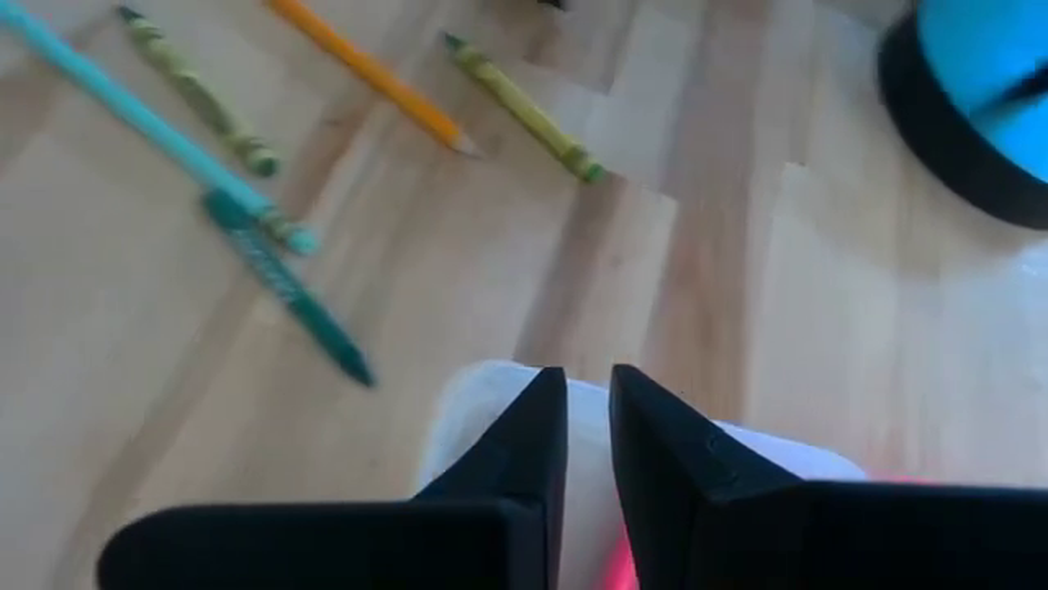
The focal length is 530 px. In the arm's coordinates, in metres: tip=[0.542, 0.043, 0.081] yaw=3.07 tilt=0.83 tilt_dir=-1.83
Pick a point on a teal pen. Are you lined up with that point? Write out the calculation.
Teal pen: at (164, 140)
Going straight down, the gripper lands at: (516, 451)
Error right in the image ≈ -0.130 m
Error up in the image ≈ 0.099 m
Image right, in the arm's axes = (cos(yaw), sin(yaw)) = (cos(3.07), sin(3.07)) = (-0.997, 0.072)
Image up, in the arm's axes = (-sin(yaw), cos(yaw)) = (-0.072, -0.997)
Move = error right × image right + error up × image up = -0.130 × (-0.997, 0.072) + 0.099 × (-0.072, -0.997) = (0.122, -0.108) m
Target = tip + move = (0.542, 0.043) + (0.122, -0.108) = (0.664, -0.065) m
Distance to move = √(0.122² + (-0.108)²) = 0.163 m
Lined up (within 0.02 m)? 0.163 ≥ 0.02, so no
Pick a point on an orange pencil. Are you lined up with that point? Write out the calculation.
Orange pencil: at (369, 76)
Going straight down, the gripper lands at: (516, 451)
Error right in the image ≈ -0.065 m
Error up in the image ≈ 0.143 m
Image right, in the arm's axes = (cos(yaw), sin(yaw)) = (cos(3.07), sin(3.07)) = (-0.997, 0.072)
Image up, in the arm's axes = (-sin(yaw), cos(yaw)) = (-0.072, -0.997)
Move = error right × image right + error up × image up = -0.065 × (-0.997, 0.072) + 0.143 × (-0.072, -0.997) = (0.055, -0.147) m
Target = tip + move = (0.542, 0.043) + (0.055, -0.147) = (0.597, -0.104) m
Distance to move = √(0.055² + (-0.147)²) = 0.157 m
Lined up (within 0.02 m)? 0.157 ≥ 0.02, so no
